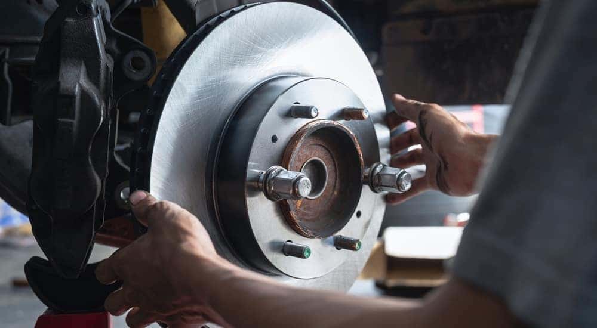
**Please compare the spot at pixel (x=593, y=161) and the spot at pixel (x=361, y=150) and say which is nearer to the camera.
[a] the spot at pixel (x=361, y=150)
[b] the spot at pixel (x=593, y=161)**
[b] the spot at pixel (x=593, y=161)

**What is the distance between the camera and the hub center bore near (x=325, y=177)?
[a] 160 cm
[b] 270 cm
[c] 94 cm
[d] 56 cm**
[c] 94 cm

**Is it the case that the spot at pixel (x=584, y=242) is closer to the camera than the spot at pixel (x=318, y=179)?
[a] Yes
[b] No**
[a] Yes

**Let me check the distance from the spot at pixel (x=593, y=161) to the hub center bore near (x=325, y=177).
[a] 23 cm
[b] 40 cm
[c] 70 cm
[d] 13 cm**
[b] 40 cm

